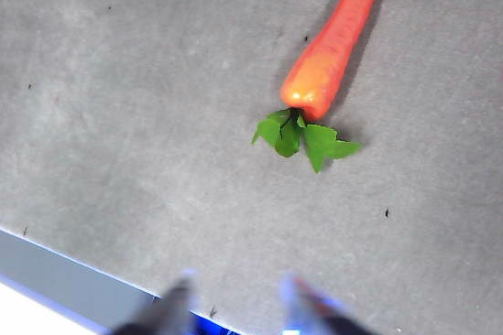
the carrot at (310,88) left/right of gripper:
right
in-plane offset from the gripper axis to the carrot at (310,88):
0.053 m right / 0.042 m up
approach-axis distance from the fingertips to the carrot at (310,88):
0.206 m
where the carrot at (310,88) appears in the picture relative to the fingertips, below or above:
above
